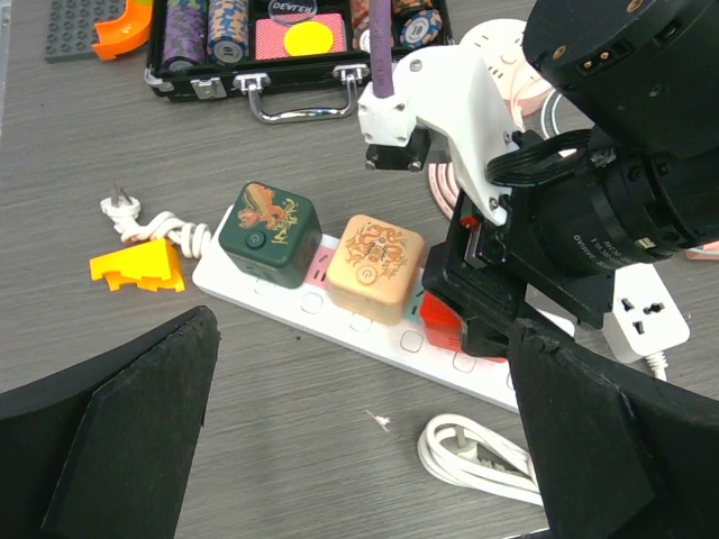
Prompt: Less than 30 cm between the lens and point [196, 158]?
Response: No.

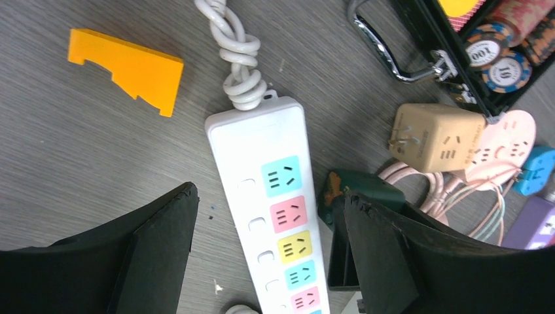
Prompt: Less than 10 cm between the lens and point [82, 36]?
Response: No.

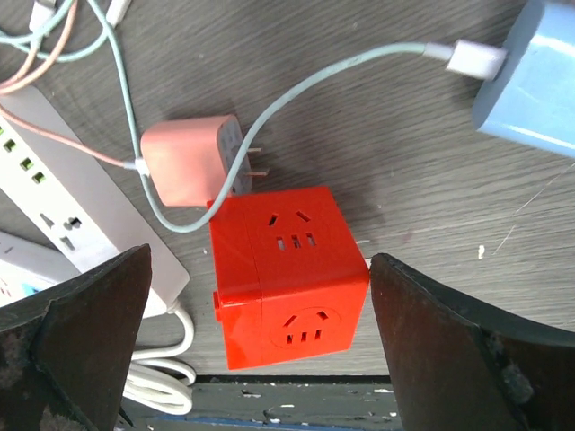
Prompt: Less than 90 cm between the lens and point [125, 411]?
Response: Yes.

